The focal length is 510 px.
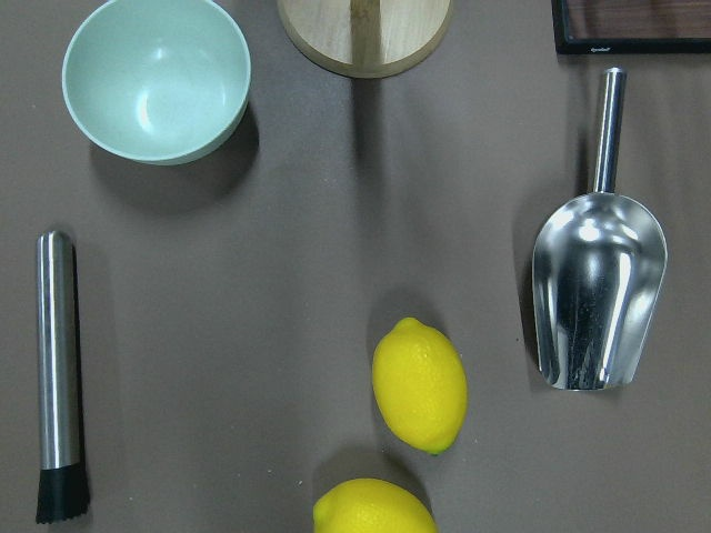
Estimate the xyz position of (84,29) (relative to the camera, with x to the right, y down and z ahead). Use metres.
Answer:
(-0.197, -0.171, 0.371)

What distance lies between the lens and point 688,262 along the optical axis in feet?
1.35

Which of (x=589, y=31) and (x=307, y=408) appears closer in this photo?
(x=307, y=408)

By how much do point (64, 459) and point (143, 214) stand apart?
0.609ft

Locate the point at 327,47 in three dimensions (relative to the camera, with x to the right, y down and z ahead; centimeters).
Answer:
(-2.4, -18.0, 42.4)

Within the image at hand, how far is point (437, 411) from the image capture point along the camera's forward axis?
329 mm

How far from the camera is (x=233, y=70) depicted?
0.40m

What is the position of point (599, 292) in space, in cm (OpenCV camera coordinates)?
(17.9, 2.0, 37.8)

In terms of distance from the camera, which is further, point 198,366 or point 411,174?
point 411,174

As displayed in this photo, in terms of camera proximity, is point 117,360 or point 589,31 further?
point 589,31

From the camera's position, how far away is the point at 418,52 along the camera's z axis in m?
0.43

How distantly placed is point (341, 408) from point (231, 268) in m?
0.14

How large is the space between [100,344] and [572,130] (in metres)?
0.41

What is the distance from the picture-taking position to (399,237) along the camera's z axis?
16.12 inches

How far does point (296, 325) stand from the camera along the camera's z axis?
0.40 metres

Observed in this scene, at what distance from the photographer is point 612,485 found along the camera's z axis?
383 mm

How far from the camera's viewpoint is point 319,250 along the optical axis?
1.333 ft

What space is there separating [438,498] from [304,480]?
99 mm

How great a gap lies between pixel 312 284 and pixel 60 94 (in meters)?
0.26

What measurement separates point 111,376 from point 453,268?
0.901ft

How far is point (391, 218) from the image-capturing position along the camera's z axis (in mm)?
412
